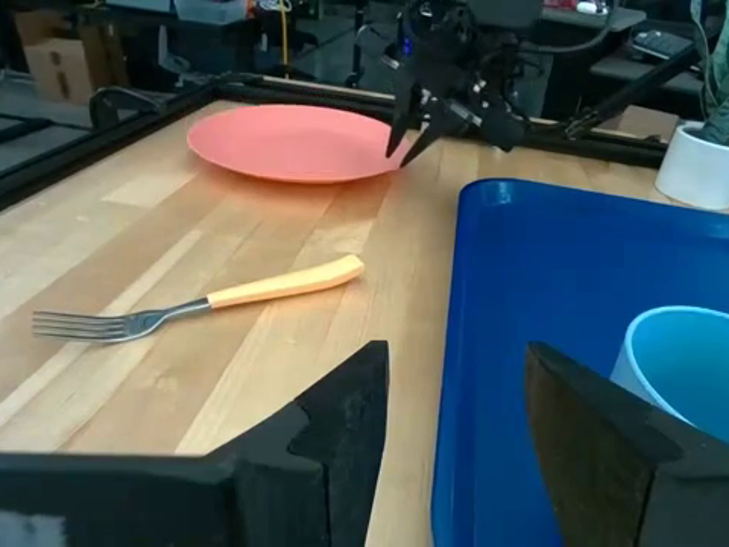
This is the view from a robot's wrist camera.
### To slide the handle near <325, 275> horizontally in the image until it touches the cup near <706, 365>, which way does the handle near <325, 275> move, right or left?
right

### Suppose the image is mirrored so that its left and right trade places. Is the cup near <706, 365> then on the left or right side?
left

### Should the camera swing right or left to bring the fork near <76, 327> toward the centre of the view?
left

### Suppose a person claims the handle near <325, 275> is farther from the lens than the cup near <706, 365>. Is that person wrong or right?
right

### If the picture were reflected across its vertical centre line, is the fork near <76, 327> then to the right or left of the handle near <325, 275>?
right

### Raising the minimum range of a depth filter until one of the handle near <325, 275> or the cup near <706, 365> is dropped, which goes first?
the cup

